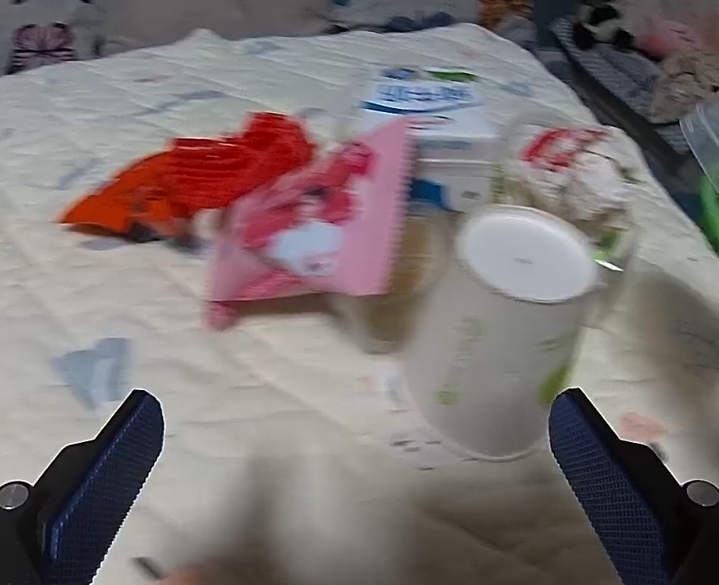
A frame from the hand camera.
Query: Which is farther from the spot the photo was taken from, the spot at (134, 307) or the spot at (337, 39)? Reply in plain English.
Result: The spot at (337, 39) is farther.
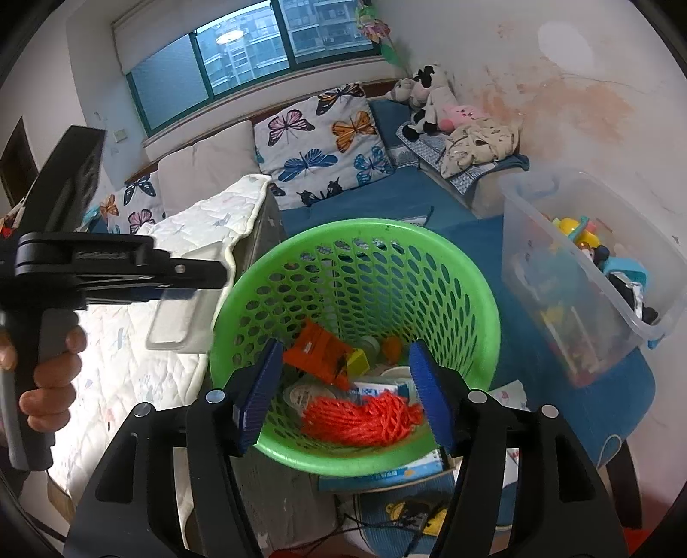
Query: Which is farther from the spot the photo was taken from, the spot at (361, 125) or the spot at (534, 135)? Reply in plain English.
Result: The spot at (361, 125) is farther.
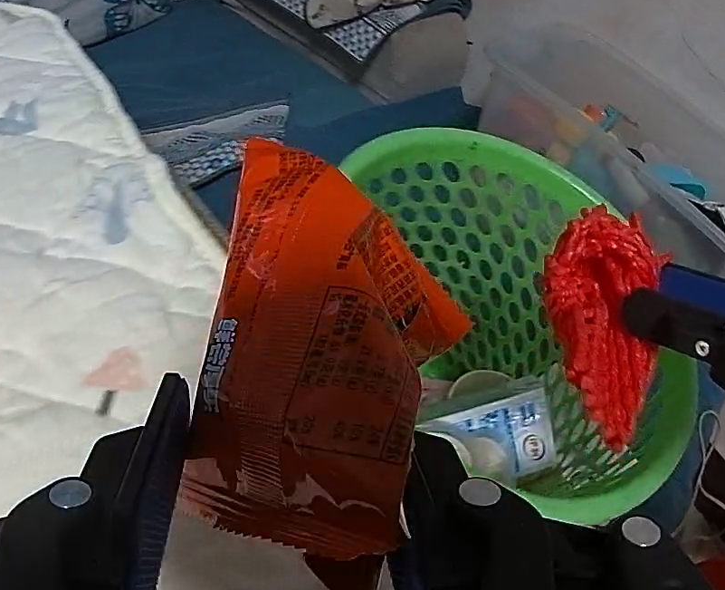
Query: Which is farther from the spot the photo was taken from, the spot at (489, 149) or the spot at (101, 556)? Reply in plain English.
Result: The spot at (489, 149) is farther.
